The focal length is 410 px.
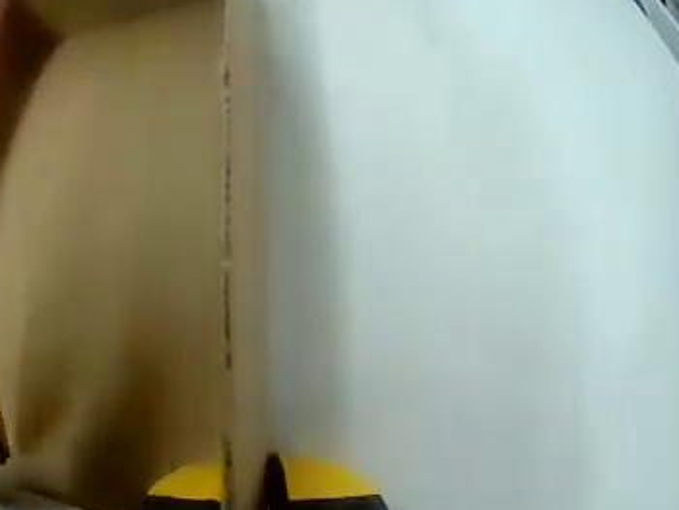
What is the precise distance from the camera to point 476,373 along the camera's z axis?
0.437 ft

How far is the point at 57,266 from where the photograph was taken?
13.3 centimetres

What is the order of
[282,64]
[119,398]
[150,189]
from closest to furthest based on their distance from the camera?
[119,398], [150,189], [282,64]

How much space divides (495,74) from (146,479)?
23.2 centimetres

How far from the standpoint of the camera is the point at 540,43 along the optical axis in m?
0.197

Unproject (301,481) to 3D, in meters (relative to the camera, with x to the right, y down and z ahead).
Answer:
(-0.007, 0.058, 0.093)

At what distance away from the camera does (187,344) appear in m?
0.130

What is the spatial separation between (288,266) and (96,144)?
0.337 feet

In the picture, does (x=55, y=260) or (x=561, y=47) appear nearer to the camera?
(x=55, y=260)

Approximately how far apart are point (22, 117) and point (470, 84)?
0.743ft

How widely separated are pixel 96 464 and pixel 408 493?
0.358 feet

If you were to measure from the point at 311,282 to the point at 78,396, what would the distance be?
0.094 m

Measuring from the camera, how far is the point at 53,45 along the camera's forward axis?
0.583 ft

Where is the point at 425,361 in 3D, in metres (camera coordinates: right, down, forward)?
(0.030, 0.035, 0.134)

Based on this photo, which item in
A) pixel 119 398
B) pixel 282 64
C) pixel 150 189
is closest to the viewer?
pixel 119 398

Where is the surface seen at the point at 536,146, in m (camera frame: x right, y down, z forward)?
(0.092, -0.049, 0.168)

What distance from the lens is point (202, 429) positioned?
11.9cm

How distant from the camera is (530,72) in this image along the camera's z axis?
186mm

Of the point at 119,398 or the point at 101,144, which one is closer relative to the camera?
the point at 119,398

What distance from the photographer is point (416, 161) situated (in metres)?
0.162

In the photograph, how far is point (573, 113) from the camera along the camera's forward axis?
17.8 centimetres

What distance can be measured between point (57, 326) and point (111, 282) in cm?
2.8
